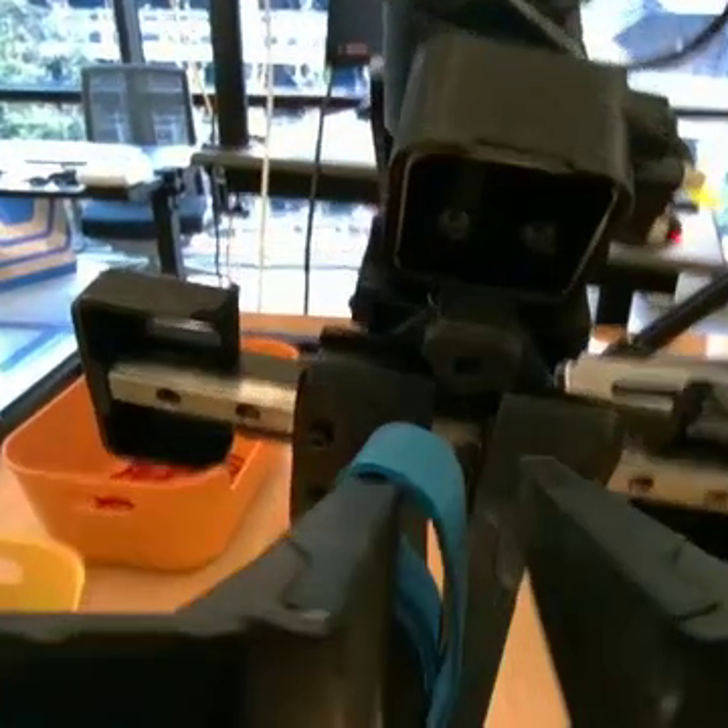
### How big is the gap between the gripper tips and the orange basket @ (142, 514)?
[A] 0.086 m
[B] 0.331 m
[C] 0.168 m
[D] 0.044 m
[B] 0.331 m

